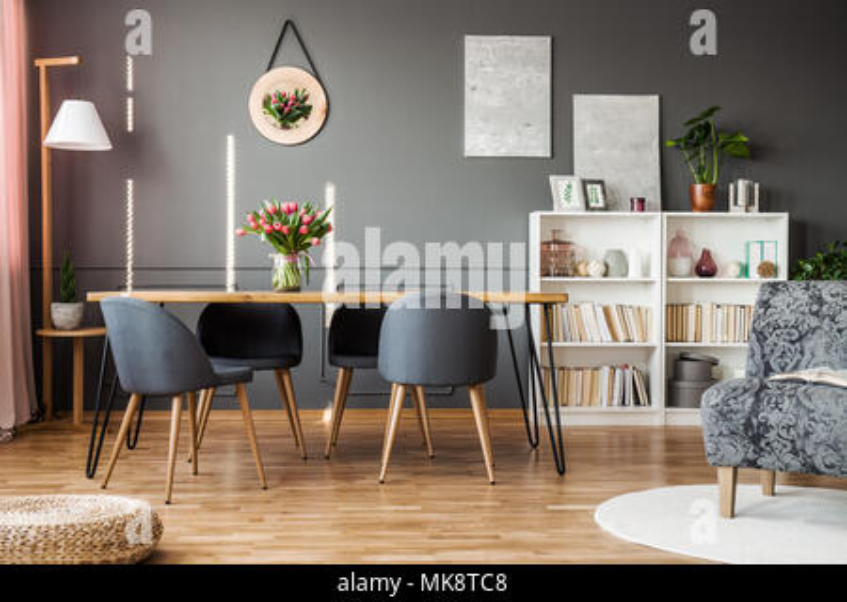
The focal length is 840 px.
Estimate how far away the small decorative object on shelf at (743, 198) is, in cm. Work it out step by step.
Edge pixels: (743, 178), (743, 213)
True size ~ 20.3 cm
Size in pixels = 213 - 178 = 35 px
Depth = focal length * true size / size in pixels = 840 * 20.3 / 35 = 487.2 cm
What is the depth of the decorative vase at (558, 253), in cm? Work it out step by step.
Edge pixels: (558, 229), (558, 277)
True size ~ 27.7 cm
Size in pixels = 277 - 229 = 48 px
Depth = focal length * true size / size in pixels = 840 * 27.7 / 48 = 484.8 cm
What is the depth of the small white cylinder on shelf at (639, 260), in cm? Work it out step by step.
Edge pixels: (638, 248), (638, 278)
True size ~ 17.9 cm
Size in pixels = 278 - 248 = 30 px
Depth = focal length * true size / size in pixels = 840 * 17.9 / 30 = 501.2 cm
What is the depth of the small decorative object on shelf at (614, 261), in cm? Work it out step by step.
Edge pixels: (616, 248), (616, 278)
True size ~ 17.5 cm
Size in pixels = 278 - 248 = 30 px
Depth = focal length * true size / size in pixels = 840 * 17.5 / 30 = 490.0 cm
